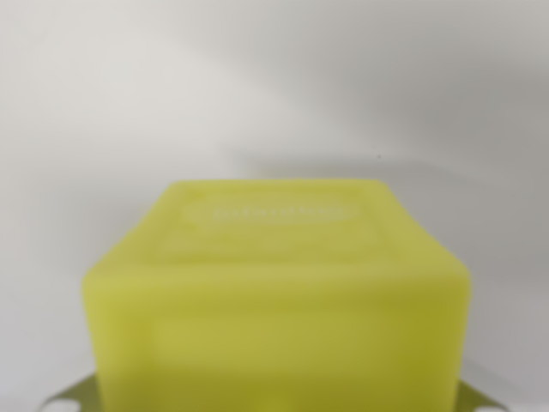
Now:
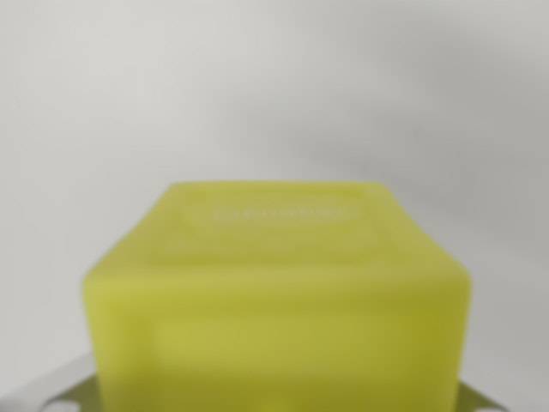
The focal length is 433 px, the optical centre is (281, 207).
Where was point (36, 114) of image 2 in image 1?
out of view
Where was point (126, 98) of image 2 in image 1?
out of view
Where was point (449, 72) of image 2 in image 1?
out of view
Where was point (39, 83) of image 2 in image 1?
out of view
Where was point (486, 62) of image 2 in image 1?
out of view
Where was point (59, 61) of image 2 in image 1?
out of view
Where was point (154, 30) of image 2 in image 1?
out of view
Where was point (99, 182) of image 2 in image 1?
out of view
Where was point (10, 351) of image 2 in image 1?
out of view
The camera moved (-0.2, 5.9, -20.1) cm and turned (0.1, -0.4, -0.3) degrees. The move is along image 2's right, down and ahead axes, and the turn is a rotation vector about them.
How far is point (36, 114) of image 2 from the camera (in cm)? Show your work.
Same point in image 1: out of view, so can't triangulate
Estimated depth: about 35.3 cm
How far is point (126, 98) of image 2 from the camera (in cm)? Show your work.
Same point in image 1: out of view, so can't triangulate
Estimated depth: about 34.7 cm
